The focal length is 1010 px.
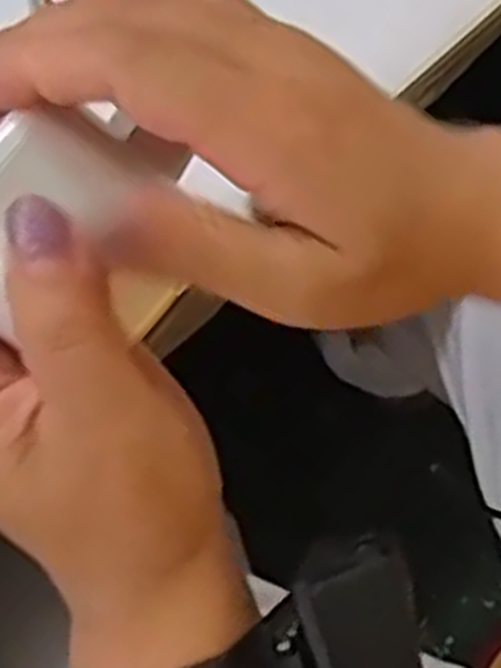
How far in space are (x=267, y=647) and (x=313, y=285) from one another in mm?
106

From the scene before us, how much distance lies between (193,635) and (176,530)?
3.2 cm

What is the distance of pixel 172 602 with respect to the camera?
26.5 cm

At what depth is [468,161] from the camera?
0.275 metres

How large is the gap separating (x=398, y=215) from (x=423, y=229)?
0.011m

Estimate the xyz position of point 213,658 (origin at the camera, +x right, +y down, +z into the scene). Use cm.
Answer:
(-0.9, 8.2, 27.4)

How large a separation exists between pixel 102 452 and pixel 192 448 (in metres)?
0.029

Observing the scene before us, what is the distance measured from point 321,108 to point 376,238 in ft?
0.111

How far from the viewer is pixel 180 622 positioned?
0.879 ft

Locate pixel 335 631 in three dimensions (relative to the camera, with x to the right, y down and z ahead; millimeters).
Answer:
(23, 79, 282)

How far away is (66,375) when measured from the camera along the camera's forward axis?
232 millimetres

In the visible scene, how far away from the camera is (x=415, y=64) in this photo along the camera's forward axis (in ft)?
1.357

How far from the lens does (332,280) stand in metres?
0.242

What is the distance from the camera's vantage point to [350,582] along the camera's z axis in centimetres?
28.0

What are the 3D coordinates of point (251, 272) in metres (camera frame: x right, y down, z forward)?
(0.000, -0.015, 0.239)

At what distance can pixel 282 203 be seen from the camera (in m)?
0.238

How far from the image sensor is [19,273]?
0.742 feet
